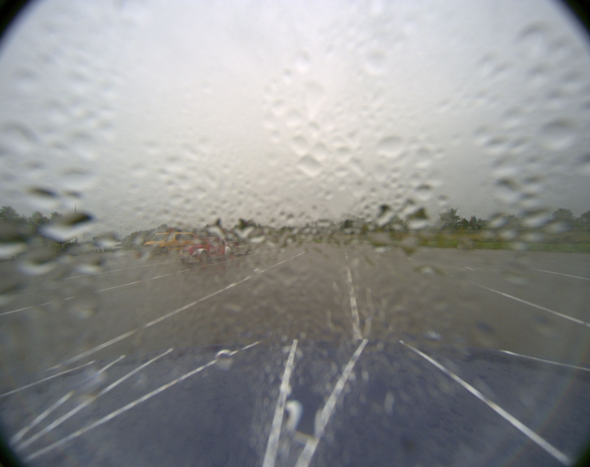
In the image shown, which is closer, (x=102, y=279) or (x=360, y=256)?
(x=102, y=279)

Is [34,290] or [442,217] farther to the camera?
[442,217]

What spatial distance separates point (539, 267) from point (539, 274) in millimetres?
1419

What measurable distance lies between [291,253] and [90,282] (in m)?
12.3

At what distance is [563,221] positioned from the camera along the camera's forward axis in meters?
67.8

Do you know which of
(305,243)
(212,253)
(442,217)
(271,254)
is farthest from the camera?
(442,217)

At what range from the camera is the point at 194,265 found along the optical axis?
11.6 metres

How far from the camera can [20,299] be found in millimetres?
5818

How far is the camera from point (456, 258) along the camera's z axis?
12035 mm

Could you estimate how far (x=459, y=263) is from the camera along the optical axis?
10652mm

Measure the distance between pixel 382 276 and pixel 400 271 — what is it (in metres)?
1.58

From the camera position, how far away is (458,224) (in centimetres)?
5534

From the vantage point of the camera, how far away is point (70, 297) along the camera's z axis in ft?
19.5

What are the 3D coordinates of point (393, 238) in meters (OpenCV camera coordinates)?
(11.25, 0.35, 24.03)

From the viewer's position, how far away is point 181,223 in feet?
152

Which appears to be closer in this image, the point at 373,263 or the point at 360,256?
the point at 373,263

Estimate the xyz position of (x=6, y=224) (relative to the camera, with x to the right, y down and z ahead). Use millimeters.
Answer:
(-27231, -1050, 19480)

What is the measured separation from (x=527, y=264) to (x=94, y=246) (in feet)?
289

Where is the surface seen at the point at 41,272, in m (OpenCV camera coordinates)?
(-13.06, 1.88, 10.63)

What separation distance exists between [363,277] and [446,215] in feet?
207

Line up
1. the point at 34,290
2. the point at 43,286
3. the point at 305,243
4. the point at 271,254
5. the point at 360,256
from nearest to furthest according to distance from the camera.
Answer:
1. the point at 34,290
2. the point at 43,286
3. the point at 360,256
4. the point at 271,254
5. the point at 305,243

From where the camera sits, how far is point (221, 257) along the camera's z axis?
13.5 meters

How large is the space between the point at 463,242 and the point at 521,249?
2993 mm
